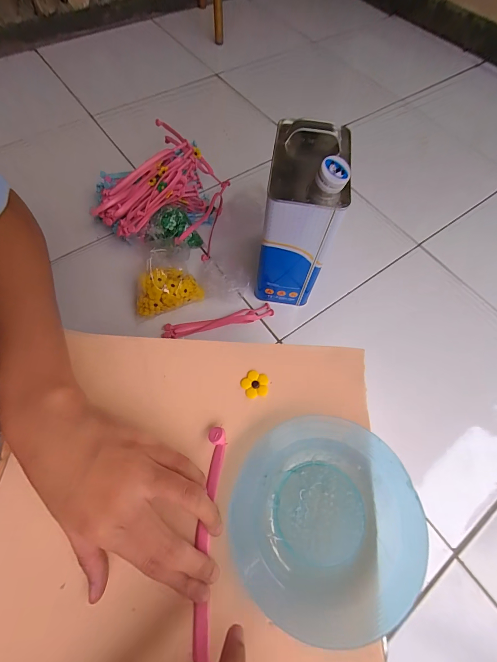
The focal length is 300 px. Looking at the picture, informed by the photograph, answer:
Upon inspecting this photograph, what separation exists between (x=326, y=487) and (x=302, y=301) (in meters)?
0.383

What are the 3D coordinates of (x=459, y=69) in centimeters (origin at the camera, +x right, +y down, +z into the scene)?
(65.5, -81.1, 93.0)

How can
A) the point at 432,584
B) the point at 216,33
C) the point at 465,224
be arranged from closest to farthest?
the point at 432,584 → the point at 465,224 → the point at 216,33

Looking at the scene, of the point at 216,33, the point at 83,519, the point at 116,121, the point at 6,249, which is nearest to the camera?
the point at 83,519

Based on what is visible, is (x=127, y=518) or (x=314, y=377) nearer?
(x=127, y=518)

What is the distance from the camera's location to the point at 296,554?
0.210m

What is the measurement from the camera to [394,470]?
0.220 meters

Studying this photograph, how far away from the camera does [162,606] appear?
197 millimetres

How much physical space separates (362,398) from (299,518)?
0.110 meters

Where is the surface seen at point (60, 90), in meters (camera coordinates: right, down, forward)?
(-0.507, -0.650, 0.808)

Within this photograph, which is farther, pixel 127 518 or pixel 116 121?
pixel 116 121

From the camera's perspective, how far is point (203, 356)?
0.888 feet

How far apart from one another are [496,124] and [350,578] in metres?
1.166

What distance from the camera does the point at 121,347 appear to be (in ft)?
0.883

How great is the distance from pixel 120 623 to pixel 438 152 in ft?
3.830

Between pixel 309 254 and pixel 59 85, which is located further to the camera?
pixel 59 85

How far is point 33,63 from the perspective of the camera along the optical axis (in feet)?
2.700

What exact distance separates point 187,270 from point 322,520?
0.448 meters

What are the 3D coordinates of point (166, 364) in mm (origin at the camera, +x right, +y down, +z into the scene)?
(-73, 29, 266)

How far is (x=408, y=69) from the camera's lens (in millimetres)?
979

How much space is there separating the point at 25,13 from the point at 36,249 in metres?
1.046

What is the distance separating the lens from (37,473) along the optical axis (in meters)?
0.187

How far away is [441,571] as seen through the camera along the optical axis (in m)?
0.412
